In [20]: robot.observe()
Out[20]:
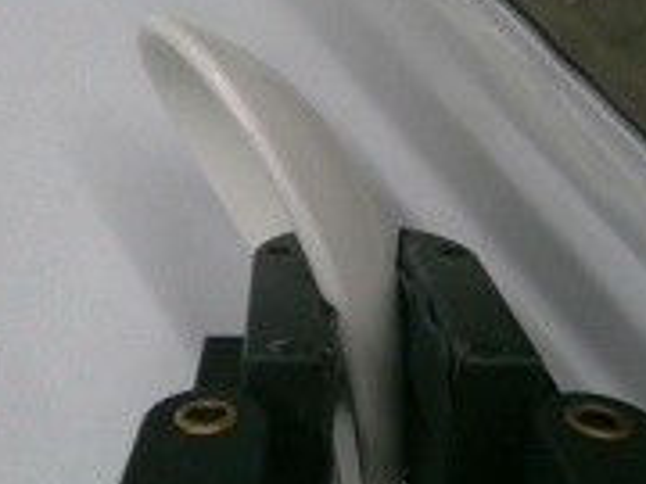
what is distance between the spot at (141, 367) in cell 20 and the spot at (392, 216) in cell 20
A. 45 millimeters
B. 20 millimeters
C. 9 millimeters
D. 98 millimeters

A.

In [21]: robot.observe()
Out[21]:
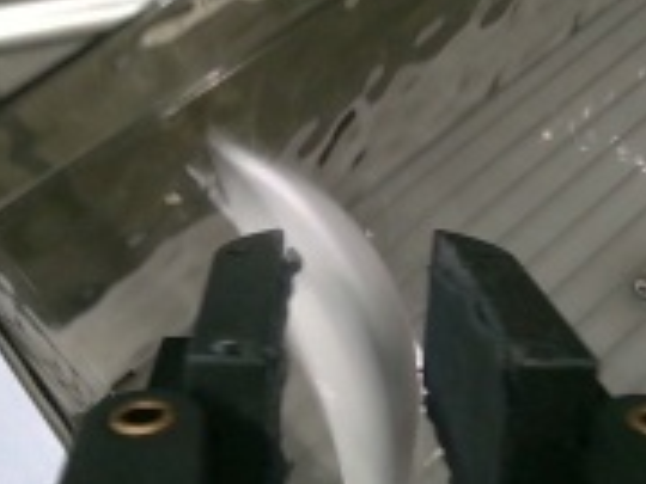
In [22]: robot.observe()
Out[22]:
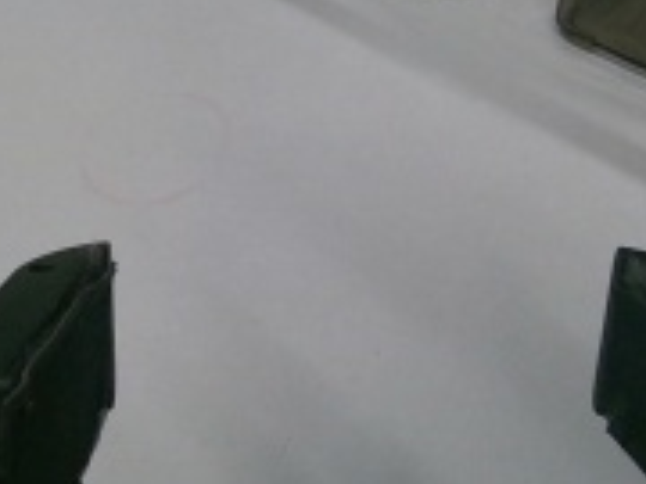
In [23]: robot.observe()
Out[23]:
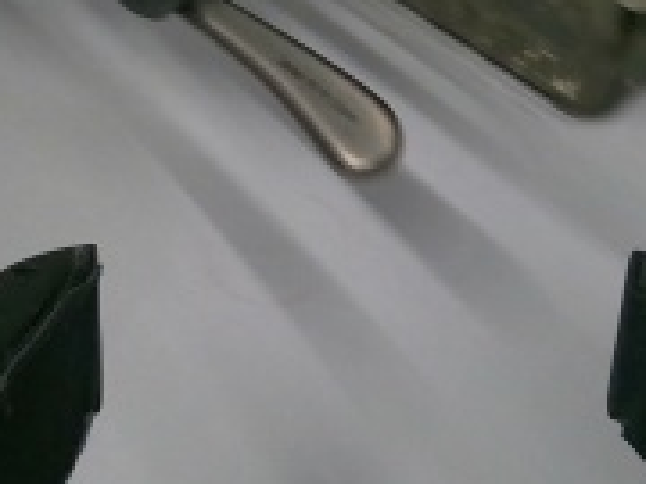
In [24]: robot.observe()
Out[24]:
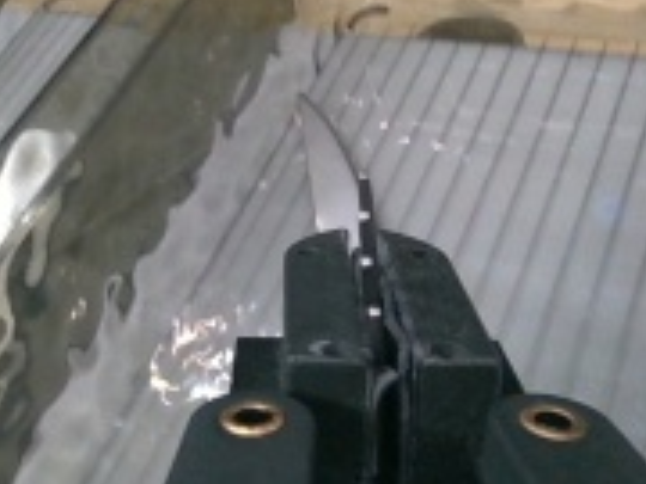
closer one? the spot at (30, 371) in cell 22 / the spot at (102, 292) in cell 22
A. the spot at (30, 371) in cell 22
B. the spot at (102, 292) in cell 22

A.

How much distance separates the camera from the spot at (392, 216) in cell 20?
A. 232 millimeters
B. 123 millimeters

B.

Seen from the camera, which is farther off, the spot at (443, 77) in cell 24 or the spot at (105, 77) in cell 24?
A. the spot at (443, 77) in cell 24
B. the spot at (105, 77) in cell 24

A.

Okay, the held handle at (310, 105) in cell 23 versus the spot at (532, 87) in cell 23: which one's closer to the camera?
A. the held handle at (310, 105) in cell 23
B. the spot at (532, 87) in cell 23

A.

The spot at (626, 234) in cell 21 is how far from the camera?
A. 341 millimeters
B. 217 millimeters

B.

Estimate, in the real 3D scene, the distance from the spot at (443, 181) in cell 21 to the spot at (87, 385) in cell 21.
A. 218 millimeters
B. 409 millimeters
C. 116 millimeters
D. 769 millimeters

C.

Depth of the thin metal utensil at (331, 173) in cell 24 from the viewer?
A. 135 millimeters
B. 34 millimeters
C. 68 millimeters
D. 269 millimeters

D.

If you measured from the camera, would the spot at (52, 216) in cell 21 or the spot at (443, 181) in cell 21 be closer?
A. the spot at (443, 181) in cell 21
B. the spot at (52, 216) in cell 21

B.

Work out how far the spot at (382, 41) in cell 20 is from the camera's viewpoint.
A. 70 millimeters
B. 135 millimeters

B.

